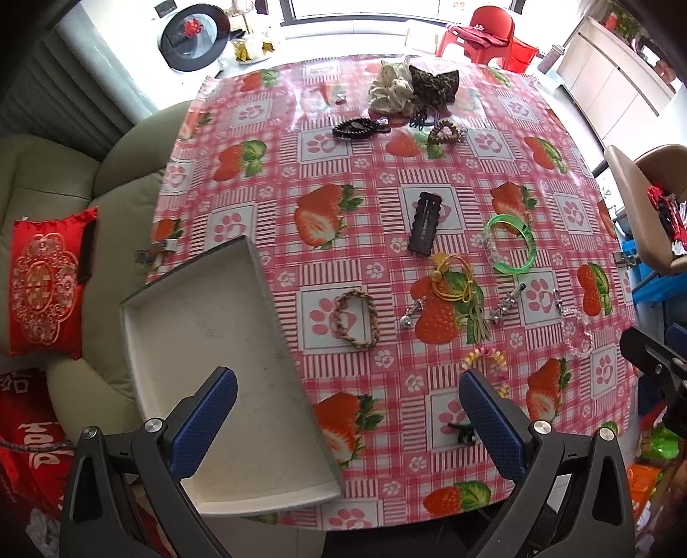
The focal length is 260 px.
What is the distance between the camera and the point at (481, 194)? 11.9 in
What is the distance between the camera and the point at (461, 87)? 14.2 in
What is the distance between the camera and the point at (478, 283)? 10.9 in
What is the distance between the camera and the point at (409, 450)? 9.6 in
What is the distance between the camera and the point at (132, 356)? 9.8 in
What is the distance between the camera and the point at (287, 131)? 13.7 in
